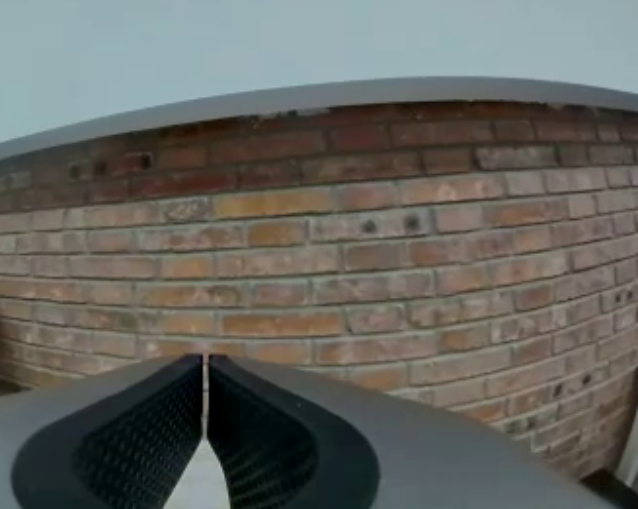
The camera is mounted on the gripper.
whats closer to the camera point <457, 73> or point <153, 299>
point <457, 73>
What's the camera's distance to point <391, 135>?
22.9 in
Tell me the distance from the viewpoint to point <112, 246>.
20.7 in
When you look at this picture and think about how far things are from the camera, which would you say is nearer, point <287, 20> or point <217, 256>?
point <287, 20>
